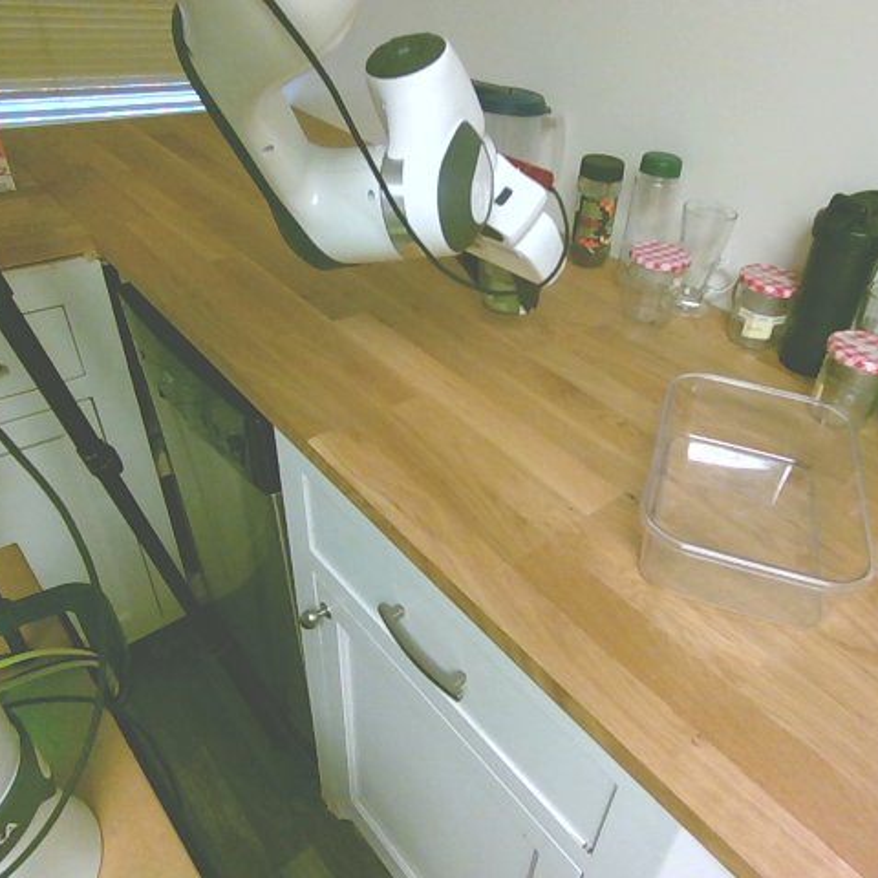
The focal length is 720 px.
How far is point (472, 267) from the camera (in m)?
0.869
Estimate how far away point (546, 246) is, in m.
0.725
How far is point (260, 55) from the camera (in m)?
0.421
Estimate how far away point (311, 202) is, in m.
0.598
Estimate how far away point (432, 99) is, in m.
0.579
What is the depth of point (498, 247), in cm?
75.5
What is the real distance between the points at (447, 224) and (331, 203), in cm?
9.9
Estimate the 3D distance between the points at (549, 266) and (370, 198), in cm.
22.1
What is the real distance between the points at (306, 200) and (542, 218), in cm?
23.5
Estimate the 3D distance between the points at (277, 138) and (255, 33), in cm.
14.2
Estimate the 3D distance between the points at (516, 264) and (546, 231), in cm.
5.6
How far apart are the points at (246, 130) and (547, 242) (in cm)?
30.9
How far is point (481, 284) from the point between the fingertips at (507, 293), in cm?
3.5
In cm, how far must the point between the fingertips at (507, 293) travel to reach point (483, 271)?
4.0
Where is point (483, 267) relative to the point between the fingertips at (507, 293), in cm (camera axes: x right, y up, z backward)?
-2.9, 3.0, 1.0
